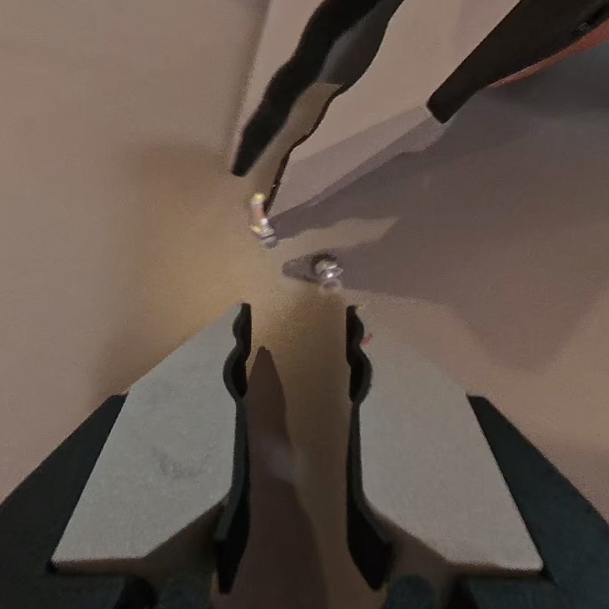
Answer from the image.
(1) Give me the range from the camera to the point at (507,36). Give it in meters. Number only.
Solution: 0.114
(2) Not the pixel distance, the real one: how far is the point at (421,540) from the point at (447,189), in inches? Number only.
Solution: 6.5
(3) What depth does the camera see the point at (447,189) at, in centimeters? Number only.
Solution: 19.7
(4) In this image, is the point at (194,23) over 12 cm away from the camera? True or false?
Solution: True.
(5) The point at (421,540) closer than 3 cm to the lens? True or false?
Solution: False.
